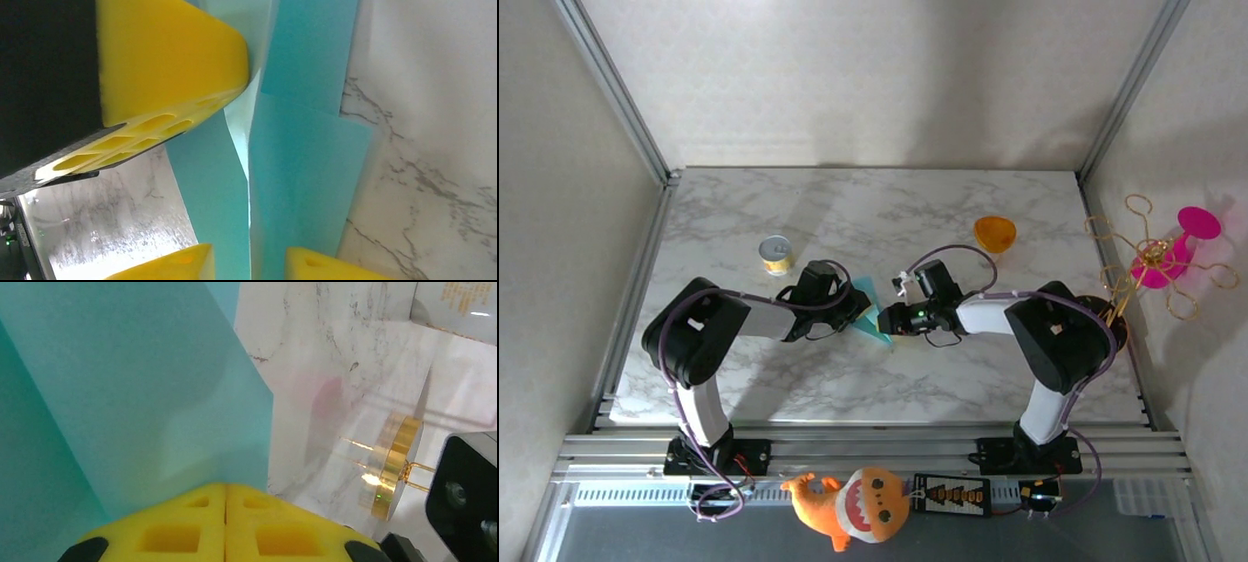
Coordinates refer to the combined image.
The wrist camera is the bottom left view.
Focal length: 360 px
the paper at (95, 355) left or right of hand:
left
